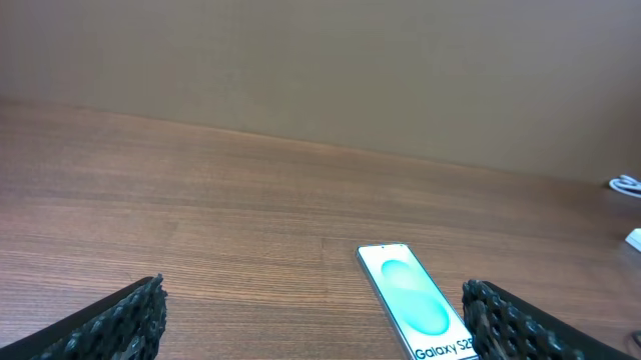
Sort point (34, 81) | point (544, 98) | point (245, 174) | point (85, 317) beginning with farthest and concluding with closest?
point (544, 98) > point (34, 81) > point (245, 174) > point (85, 317)

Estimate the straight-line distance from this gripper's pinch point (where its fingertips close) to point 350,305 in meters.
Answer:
0.236

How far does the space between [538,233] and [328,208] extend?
34.0cm

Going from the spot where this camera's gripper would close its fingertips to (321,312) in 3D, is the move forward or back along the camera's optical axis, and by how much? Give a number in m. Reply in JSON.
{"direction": "forward", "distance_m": 0.203}

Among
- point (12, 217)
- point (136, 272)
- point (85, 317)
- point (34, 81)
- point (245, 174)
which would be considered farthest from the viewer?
point (34, 81)

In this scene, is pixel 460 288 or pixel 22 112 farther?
pixel 22 112

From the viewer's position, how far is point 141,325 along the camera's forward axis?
8.3 centimetres

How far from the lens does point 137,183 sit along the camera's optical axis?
0.410 m

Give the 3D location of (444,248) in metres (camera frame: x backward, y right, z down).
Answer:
(-0.422, 0.160, 0.088)

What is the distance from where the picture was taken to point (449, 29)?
21.71 inches

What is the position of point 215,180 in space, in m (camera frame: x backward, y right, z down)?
(-0.452, -0.147, -0.001)

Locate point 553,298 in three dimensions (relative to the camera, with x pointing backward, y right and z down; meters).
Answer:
(-0.380, 0.275, 0.140)

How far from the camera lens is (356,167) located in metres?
0.575

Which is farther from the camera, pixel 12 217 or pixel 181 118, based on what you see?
pixel 181 118

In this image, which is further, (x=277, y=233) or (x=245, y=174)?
(x=245, y=174)

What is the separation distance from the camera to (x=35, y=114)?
20.13 inches

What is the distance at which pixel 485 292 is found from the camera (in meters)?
0.091

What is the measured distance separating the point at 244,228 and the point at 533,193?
0.573 metres

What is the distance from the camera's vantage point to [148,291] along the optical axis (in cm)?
8.6

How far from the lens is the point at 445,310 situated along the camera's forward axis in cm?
31.8

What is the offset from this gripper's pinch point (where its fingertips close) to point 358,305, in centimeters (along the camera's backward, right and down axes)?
(-21.9, 3.7, 8.7)

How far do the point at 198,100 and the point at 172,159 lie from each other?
0.152 metres

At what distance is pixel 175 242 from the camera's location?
33.7cm

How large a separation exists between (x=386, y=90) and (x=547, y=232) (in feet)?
1.171

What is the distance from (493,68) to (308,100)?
1.130ft

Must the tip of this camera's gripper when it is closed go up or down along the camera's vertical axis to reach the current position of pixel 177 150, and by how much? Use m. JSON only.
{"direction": "up", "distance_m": 0.081}

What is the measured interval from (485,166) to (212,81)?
1.907 feet
